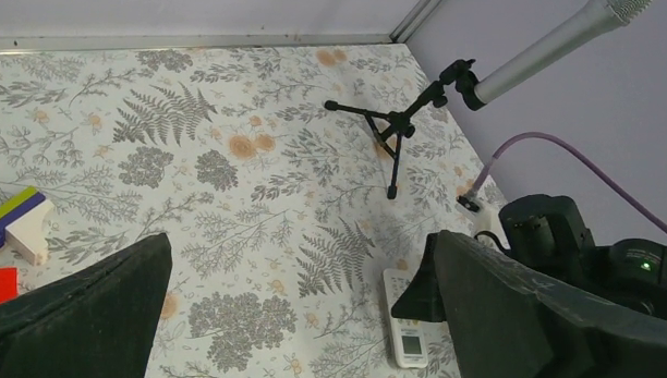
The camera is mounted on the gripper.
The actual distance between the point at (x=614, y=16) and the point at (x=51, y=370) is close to fifty-nine centimetres.
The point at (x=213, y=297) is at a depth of fifty-three centimetres.
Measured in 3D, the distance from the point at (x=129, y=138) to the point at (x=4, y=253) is nineteen centimetres.
